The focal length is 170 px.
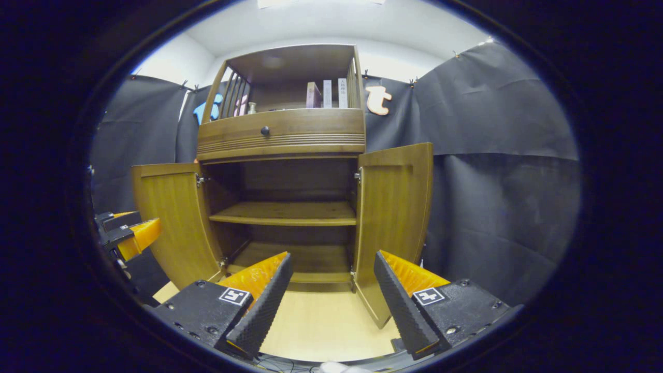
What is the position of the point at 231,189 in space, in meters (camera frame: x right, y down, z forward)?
(-0.470, -0.003, 0.668)

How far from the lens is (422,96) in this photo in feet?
3.06

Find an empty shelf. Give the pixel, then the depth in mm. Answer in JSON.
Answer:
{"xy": [285, 213], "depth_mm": 570}

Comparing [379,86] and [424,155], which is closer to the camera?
[424,155]

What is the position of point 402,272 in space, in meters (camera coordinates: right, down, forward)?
(0.053, 0.071, 0.104)

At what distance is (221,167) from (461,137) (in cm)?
117.7

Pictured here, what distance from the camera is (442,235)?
32.85 inches

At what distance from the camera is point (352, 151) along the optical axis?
1.482ft

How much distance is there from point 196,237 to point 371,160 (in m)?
0.62

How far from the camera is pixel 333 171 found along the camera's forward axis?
0.83 meters

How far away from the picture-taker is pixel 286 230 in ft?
2.84

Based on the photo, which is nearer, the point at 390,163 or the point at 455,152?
the point at 390,163

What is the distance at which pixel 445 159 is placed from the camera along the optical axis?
0.80 metres

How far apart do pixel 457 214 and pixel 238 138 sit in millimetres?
1055

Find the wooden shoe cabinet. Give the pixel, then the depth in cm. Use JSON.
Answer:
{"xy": [282, 134], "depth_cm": 43.8}

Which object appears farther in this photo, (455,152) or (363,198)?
(455,152)

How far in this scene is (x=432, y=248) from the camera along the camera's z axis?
3.038 ft

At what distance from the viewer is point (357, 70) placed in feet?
1.47

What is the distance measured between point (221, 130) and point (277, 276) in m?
0.54
